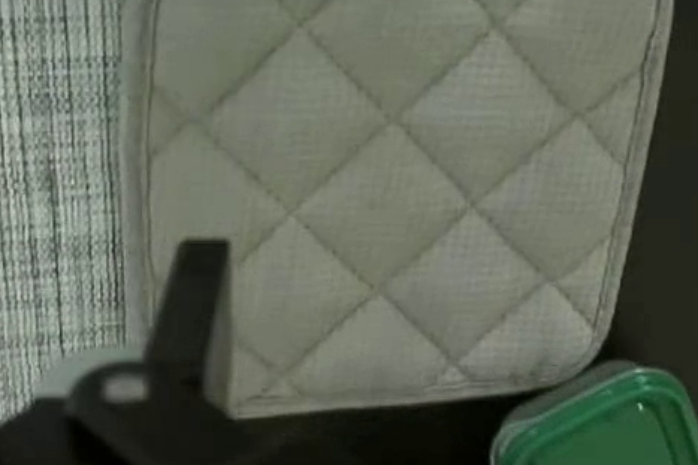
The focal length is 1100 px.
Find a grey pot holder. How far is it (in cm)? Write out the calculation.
Pixel: (392, 66)
Opposite edges: (122, 174), (650, 130)
Apparent span = sqrt((650 - 122)**2 + (174 - 130)**2) = 530 px
Actual span ~ 20.6 cm
Depth = focal length * actual span / apparent span = 1100 * 20.6 / 530 = 42.8 cm
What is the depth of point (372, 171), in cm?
41.5
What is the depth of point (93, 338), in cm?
42.5
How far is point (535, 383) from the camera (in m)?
0.474
